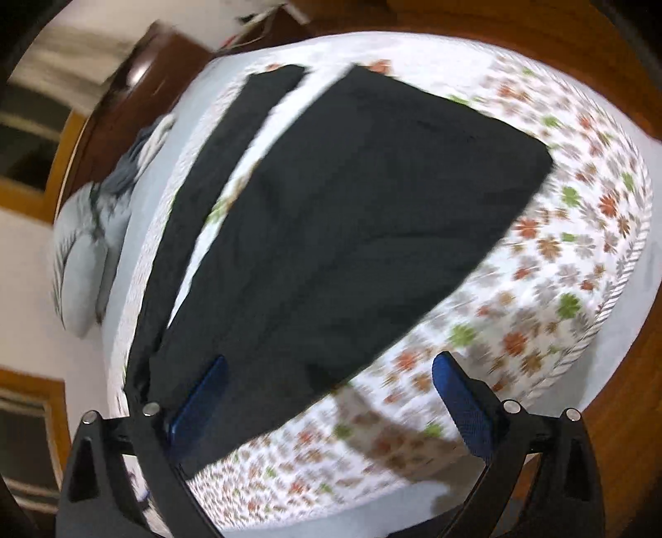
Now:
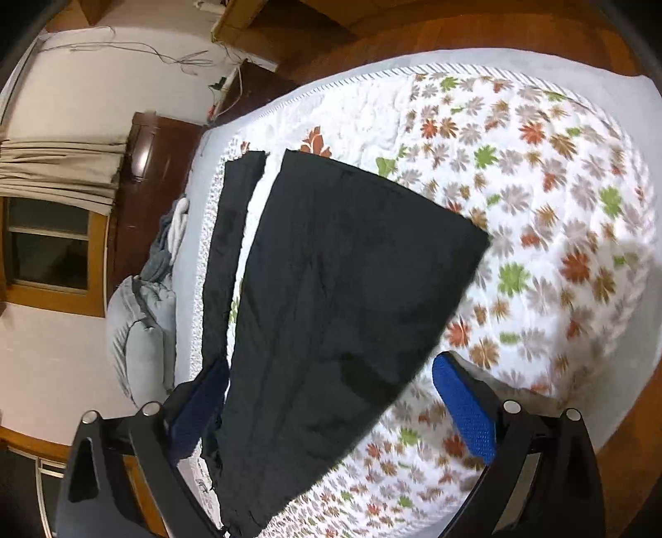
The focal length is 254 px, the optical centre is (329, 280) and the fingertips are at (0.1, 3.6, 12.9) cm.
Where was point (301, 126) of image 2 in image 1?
[364, 56]
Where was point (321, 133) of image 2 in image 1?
[388, 65]
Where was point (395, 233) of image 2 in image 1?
[466, 146]
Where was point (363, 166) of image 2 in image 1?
[436, 94]
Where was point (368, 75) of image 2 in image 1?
[449, 40]
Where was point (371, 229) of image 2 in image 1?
[439, 141]
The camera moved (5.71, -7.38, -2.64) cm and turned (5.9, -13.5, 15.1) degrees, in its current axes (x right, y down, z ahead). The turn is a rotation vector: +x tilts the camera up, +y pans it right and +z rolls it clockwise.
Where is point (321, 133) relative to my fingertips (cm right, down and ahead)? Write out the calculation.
Same point in image 1: (388, 65)
Lens distortion: large, but it mostly cancels out here
Corrected for the turn = (388, 65) rotated by (-5.9, 13.5, -15.1) degrees = (392, 81)
Parallax in x = 392 - 321 = 71 px
Pixels from centre = 392 - 329 = 63 px
Depth = (focal length × move right - pixels from centre × move ahead) / parallax = (254 × 5.71 - 63 × (-2.64)) / 71 = (1450.34 - (-166.32)) / 71 = 1616.66 / 71 = 22.8 cm
Right of the camera ≈ -0.8 cm
Down from the camera ≈ -15.1 cm
Offset = (right, down, depth) - fingertips = (-0.8, -15.1, 22.8) - (0.1, 3.6, 12.9) = (-0.9, -18.7, 9.9) cm
Would closing now pinch that exact spot? no
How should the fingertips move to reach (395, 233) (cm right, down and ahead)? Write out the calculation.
Same point in image 1: (466, 146)
Lens distortion: too large to triangulate
Depth by eye ≈ 13.5 cm
Right of the camera ≈ 3.7 cm
Down from the camera ≈ -2.6 cm
Offset = (right, down, depth) - fingertips = (3.7, -2.6, 13.5) - (0.1, 3.6, 12.9) = (3.6, -6.2, 0.6) cm
Would closing now pinch that exact spot? no
